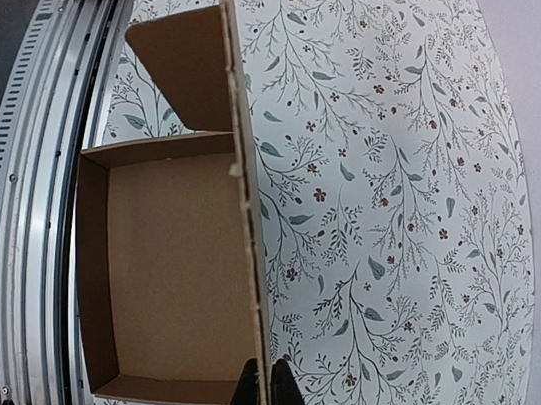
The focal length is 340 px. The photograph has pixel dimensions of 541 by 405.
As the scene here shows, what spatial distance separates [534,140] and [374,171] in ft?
1.183

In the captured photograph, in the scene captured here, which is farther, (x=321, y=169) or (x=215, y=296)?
(x=321, y=169)

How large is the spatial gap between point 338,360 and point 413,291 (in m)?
0.139

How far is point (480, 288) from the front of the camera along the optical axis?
1.487 feet

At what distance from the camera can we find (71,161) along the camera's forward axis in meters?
0.381

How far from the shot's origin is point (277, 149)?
0.429 meters

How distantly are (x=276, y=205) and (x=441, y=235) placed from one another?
0.818 feet

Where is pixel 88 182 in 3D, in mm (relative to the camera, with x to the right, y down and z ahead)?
(-195, -21, 331)

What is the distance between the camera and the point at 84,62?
401 mm

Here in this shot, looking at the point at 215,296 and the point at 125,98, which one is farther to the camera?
the point at 125,98

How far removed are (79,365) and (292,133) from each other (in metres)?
0.406

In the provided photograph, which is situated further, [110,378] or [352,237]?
[352,237]

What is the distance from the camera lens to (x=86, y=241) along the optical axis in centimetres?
32.2

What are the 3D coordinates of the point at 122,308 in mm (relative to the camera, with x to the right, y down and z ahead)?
(-168, 121, 351)

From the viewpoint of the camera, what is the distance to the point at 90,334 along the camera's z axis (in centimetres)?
30.5

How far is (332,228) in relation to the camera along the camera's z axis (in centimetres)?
42.3

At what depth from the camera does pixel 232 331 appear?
0.360 m

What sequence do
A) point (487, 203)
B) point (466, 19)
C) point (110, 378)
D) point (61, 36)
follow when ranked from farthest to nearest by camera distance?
point (466, 19) > point (487, 203) > point (61, 36) > point (110, 378)

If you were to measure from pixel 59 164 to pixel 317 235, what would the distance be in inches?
13.34

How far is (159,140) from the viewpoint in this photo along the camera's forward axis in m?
0.315

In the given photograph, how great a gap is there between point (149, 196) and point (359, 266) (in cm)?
27.0

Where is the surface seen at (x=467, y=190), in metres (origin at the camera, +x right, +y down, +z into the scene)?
(0.312, -0.018, 0.480)

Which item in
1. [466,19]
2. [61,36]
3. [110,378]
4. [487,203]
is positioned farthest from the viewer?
[466,19]
